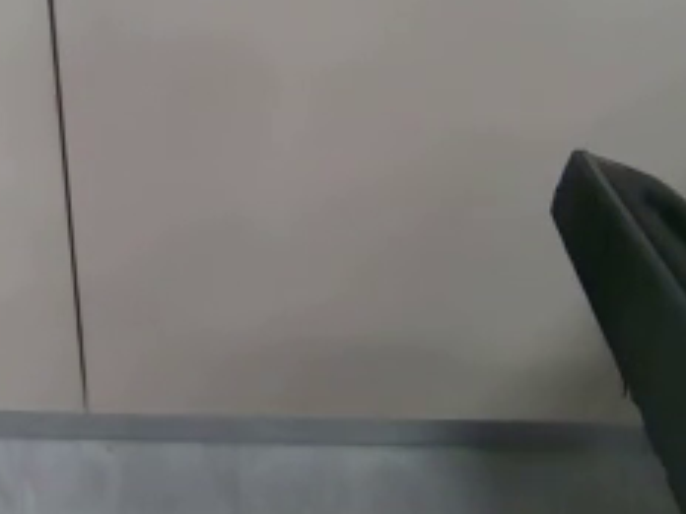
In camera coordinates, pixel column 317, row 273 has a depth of 66.2 centimeters.
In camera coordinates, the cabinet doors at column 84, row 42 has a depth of 50.2 centimeters.
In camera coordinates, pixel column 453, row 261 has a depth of 67.0 centimeters.
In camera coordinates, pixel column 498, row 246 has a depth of 66.6 centimeters.
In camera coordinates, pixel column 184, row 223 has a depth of 61.2 centimeters.
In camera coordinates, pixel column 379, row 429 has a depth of 91.9 centimeters.
